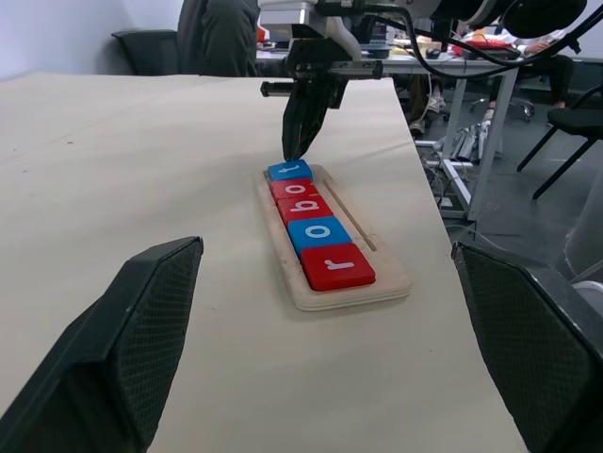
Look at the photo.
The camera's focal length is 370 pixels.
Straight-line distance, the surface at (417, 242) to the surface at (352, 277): 69 millimetres.
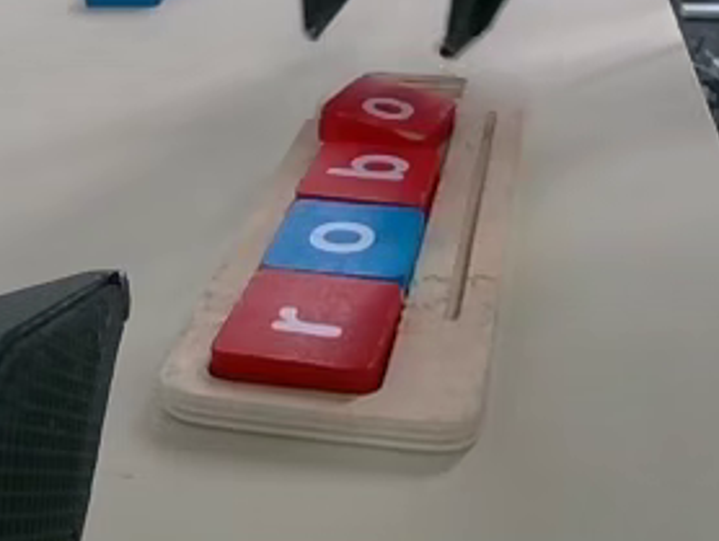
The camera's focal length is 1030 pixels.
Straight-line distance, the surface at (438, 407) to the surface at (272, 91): 161 millimetres.
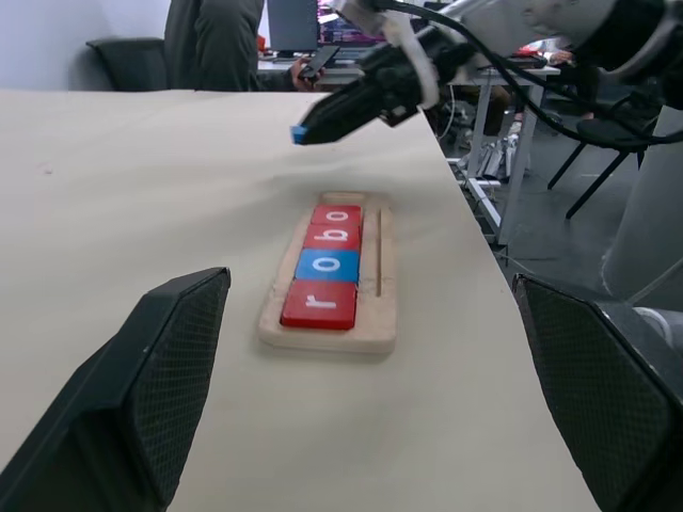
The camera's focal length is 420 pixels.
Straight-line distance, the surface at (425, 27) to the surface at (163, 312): 309 millimetres.
